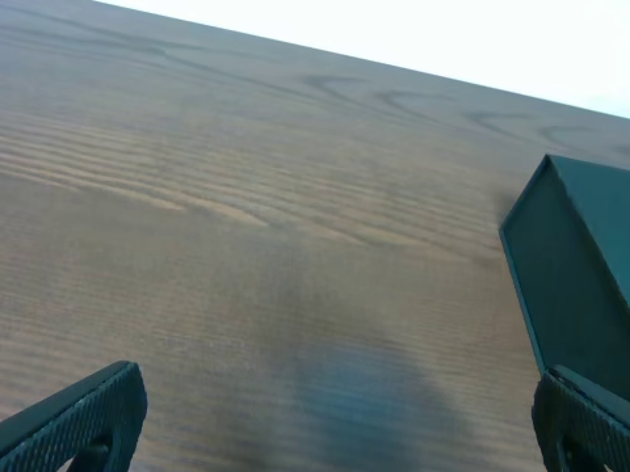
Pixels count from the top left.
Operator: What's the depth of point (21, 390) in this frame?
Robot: 219 millimeters.
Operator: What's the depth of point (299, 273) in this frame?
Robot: 295 millimeters.
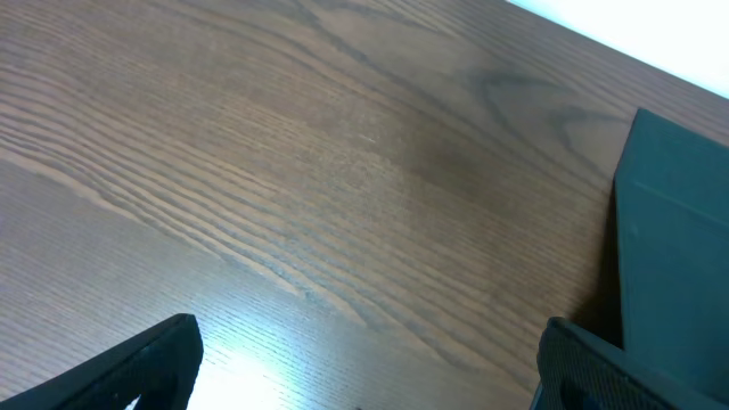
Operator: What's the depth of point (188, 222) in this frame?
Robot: 328 millimeters.
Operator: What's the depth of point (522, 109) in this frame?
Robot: 361 millimeters.
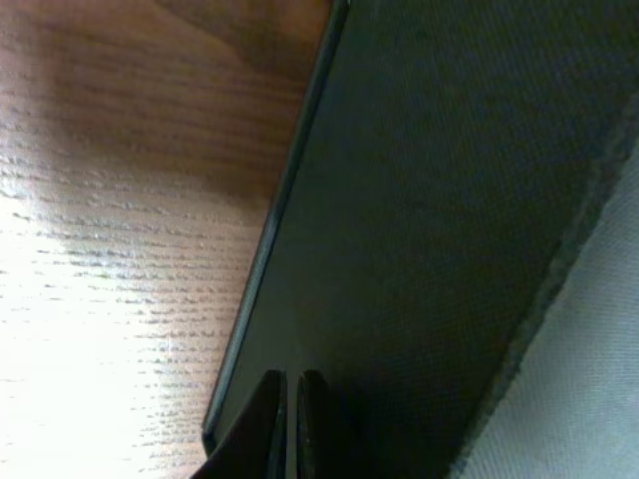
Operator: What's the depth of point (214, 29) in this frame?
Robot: 103 millimeters.
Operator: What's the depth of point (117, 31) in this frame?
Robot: 93 millimeters.
